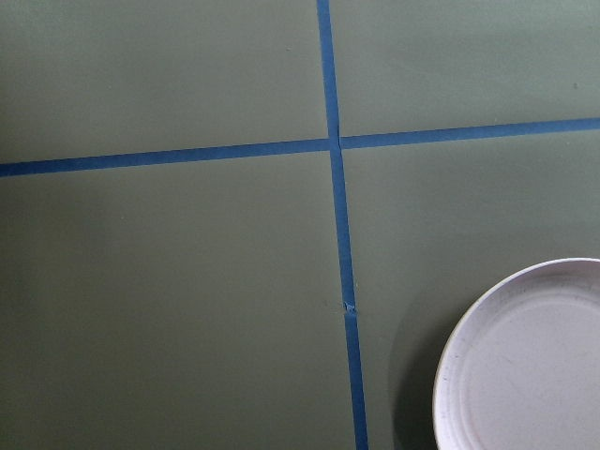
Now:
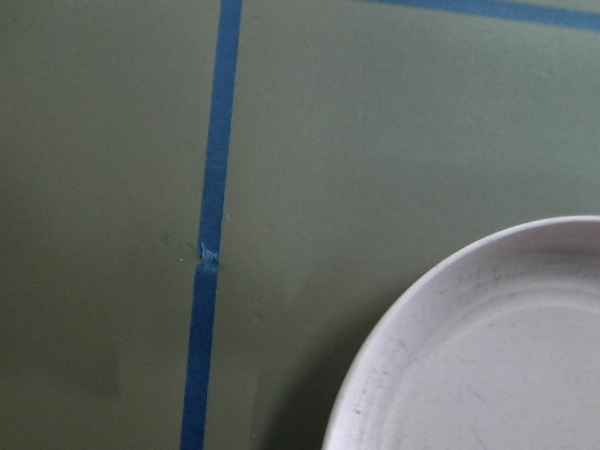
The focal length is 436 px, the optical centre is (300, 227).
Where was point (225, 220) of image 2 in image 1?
[355, 287]
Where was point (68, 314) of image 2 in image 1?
[282, 351]
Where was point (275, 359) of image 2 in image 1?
[394, 357]
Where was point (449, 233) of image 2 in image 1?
[480, 272]
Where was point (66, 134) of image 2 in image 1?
[261, 254]
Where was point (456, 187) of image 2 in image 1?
[481, 245]
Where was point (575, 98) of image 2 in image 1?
[545, 178]
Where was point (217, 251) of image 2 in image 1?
[354, 304]
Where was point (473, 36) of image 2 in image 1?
[480, 152]
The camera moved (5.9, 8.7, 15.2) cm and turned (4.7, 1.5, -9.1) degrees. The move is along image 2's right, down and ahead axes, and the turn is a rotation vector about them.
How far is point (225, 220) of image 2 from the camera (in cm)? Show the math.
Same point in image 1: (355, 287)
Lens distortion: small
Without the rotation = (355, 287) rotated by (-4.7, -1.5, 9.1) degrees = (331, 331)
Parallax in y = 331 - 220 = 111 px
Pixels from centre = 331 - 227 = 104 px
Depth = (focal length * move down - pixels from centre * move ahead) / parallax = (436 * 8.7 - 104 * 15.2) / 111 = (3793.2 - 1580.8) / 111 = 2212.4 / 111 = 19.9 cm
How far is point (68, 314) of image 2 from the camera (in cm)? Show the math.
Same point in image 1: (282, 351)
Lens distortion: small
Without the rotation = (282, 351) rotated by (-4.7, -1.5, 9.1) degrees = (247, 385)
Parallax in x = 247 - 68 = 179 px
Pixels from centre = 247 - 300 = -53 px
Depth = (focal length * move right - pixels from centre * move ahead) / parallax = (436 * 5.9 - (-53) * 15.2) / 179 = (2572.4 - (-805.6)) / 179 = 3378 / 179 = 18.9 cm
